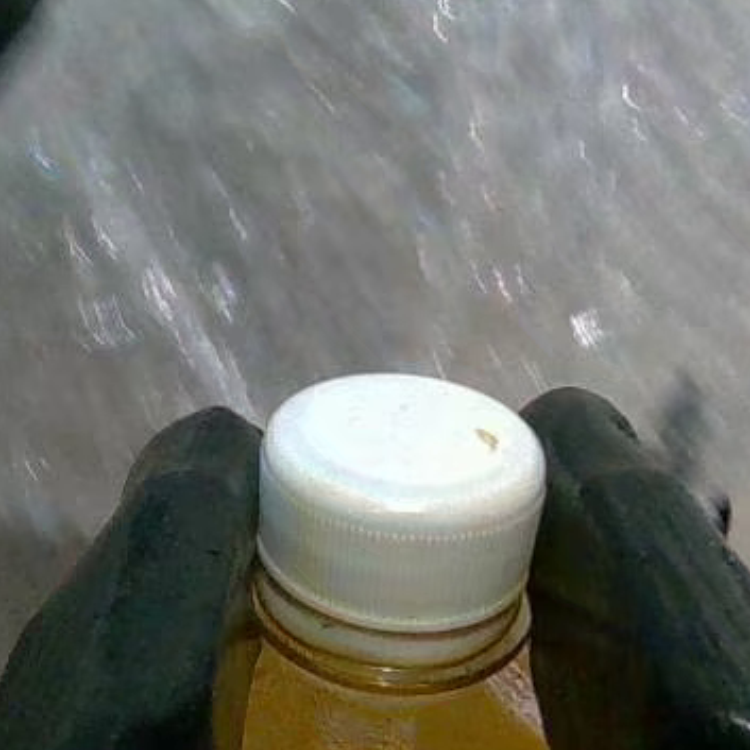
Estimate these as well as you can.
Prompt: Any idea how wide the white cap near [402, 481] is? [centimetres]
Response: 2.5 centimetres

